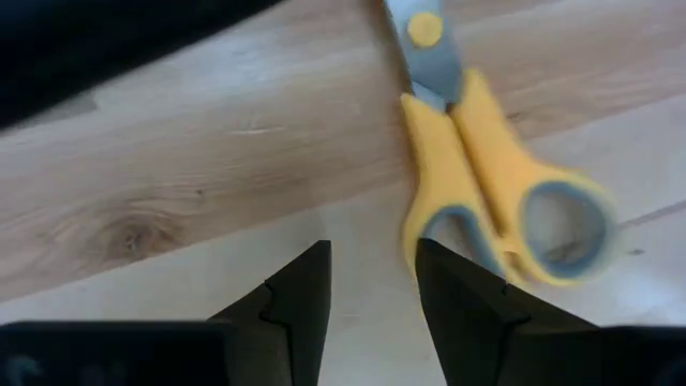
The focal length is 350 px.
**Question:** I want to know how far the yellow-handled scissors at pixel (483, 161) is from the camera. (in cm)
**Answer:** 11.5 centimetres.

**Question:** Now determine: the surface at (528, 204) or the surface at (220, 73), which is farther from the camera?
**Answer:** The surface at (528, 204).

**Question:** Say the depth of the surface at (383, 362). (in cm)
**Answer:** 12.5 centimetres.

